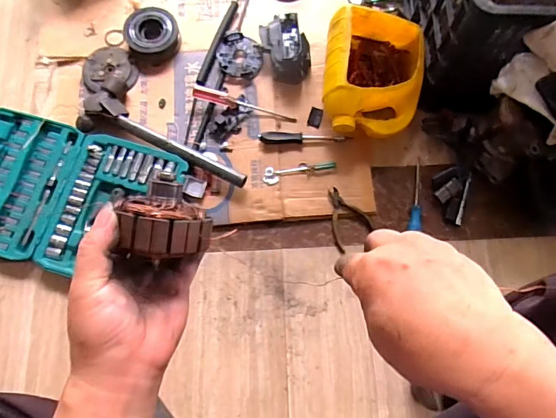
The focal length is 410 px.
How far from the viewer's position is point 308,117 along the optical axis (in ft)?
2.613

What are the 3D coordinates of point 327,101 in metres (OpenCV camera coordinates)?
(0.088, -0.190, 0.726)

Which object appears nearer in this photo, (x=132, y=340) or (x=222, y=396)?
(x=132, y=340)

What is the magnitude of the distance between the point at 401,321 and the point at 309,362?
20.10 inches

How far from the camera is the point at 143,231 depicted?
0.296 meters

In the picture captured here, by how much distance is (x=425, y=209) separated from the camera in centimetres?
76.3

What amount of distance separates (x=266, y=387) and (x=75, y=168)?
509 mm

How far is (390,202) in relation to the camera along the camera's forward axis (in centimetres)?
77.3

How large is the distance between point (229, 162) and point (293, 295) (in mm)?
271

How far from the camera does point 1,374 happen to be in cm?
70.8

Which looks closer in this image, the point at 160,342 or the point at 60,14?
the point at 160,342

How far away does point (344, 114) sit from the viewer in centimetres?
72.0

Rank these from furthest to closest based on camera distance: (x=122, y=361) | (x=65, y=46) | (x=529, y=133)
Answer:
(x=65, y=46) → (x=529, y=133) → (x=122, y=361)

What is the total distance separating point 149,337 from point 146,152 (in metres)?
0.528

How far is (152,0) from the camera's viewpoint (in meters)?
0.900

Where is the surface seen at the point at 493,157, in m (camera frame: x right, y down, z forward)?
(0.398, -0.095, 0.743)

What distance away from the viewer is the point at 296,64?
792 millimetres

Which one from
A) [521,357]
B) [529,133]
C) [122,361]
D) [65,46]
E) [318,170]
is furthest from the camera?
[65,46]

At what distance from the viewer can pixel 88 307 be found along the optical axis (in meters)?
0.278

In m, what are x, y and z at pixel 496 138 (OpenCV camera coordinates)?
(0.375, -0.120, 0.691)

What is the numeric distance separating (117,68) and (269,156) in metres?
0.357

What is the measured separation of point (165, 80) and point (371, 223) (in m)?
0.495
